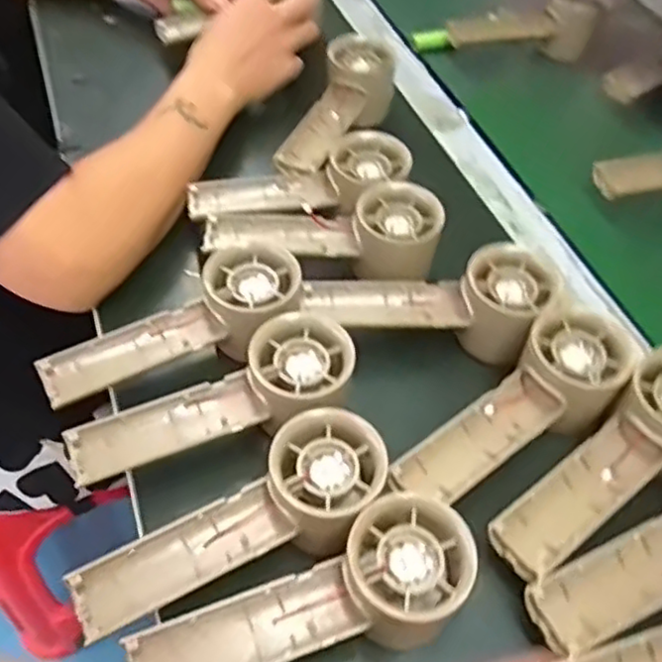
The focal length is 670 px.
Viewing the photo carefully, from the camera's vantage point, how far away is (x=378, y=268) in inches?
17.52

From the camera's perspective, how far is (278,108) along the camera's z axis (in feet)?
2.05

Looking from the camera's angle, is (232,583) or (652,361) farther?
(652,361)

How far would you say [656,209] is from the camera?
0.59 meters

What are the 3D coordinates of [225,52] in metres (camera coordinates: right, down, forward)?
(-0.085, -0.224, 0.534)

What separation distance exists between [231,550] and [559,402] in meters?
0.19

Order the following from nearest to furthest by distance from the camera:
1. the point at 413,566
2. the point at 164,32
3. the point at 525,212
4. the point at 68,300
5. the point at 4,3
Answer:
the point at 413,566 → the point at 68,300 → the point at 525,212 → the point at 164,32 → the point at 4,3

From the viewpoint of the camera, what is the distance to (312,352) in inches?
14.69

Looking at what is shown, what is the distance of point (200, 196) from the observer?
480 mm

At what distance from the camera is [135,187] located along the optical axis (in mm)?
433

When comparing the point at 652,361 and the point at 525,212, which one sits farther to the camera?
the point at 525,212

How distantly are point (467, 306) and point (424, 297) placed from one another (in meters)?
0.03

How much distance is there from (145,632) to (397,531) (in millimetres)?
121

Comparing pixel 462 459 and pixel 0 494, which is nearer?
pixel 462 459

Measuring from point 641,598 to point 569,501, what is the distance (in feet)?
0.18

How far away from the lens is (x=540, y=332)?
1.253 ft

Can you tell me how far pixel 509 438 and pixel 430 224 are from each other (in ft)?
0.48

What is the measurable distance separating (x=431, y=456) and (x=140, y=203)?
245 mm

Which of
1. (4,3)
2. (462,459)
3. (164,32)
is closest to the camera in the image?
(462,459)

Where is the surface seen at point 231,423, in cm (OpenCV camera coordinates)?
(-5.5, 5.1, 36.8)

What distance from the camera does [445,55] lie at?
2.201ft

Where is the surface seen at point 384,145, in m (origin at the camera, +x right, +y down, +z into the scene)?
(0.038, -0.134, 0.481)

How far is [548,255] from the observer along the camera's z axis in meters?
0.49
